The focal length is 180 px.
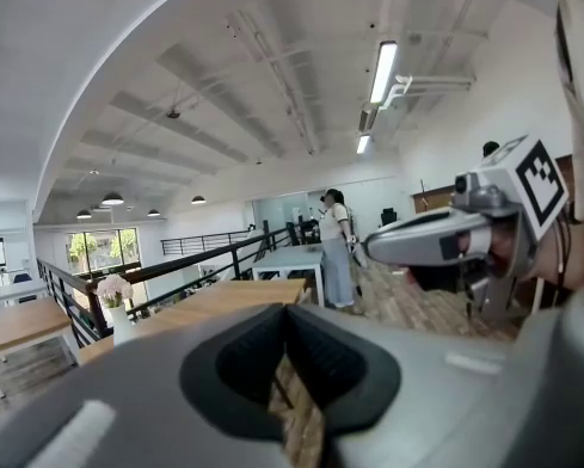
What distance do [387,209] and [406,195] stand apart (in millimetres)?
844

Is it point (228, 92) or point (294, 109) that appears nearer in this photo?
point (228, 92)

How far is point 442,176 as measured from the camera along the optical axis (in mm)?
3290

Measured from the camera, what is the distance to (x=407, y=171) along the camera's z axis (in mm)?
4892

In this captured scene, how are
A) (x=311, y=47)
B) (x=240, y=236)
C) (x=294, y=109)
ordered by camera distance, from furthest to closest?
(x=240, y=236)
(x=294, y=109)
(x=311, y=47)

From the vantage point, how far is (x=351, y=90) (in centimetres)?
271.9

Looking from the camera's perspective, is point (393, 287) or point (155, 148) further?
point (155, 148)

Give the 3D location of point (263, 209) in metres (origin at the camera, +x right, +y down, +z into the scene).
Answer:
(-1.044, -0.890, 6.472)

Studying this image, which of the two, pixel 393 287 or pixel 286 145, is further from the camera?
pixel 286 145

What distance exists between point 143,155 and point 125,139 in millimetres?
815

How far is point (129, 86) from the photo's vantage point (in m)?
1.700

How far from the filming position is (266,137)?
4.749 m

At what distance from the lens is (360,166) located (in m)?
5.661

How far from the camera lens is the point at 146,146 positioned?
12.142 ft

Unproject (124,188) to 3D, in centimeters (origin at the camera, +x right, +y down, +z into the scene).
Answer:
(-607.6, -153.8, 489.4)

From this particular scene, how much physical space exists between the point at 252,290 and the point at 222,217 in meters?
5.627

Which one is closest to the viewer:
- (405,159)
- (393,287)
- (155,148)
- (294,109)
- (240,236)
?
(393,287)

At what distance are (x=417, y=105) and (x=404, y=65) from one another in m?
1.298

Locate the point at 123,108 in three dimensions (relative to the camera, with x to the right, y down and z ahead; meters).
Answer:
(-3.020, -2.203, 1.980)

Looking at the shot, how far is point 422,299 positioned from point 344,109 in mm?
3894

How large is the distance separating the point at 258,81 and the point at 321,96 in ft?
4.164

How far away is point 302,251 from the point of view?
2.591m

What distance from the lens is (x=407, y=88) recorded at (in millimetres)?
1934
